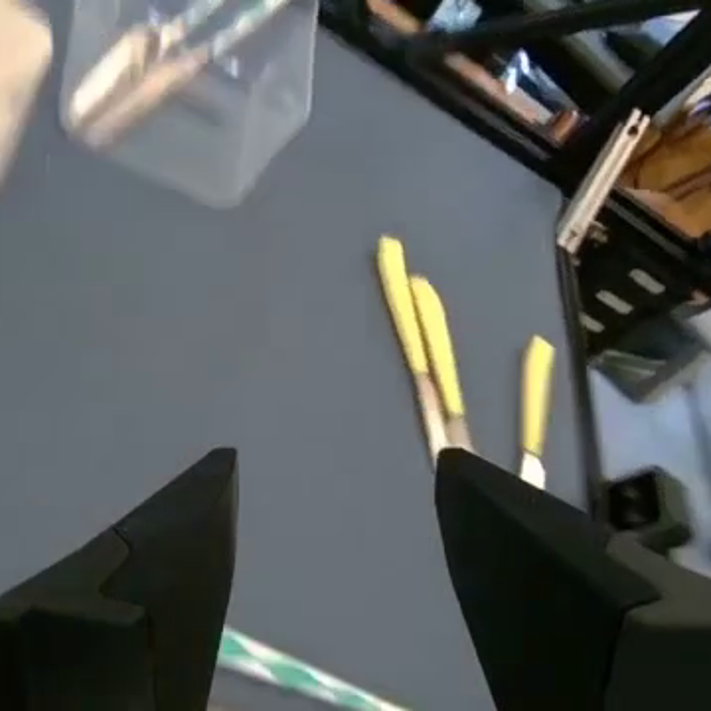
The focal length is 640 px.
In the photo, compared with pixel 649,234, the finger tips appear lower.
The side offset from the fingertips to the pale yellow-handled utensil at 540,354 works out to 18.7 cm right.
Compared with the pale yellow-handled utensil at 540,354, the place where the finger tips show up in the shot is lower.
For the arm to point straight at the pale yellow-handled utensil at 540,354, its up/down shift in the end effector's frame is 10.3 cm down.
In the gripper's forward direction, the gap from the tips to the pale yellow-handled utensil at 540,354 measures 35.9 cm.
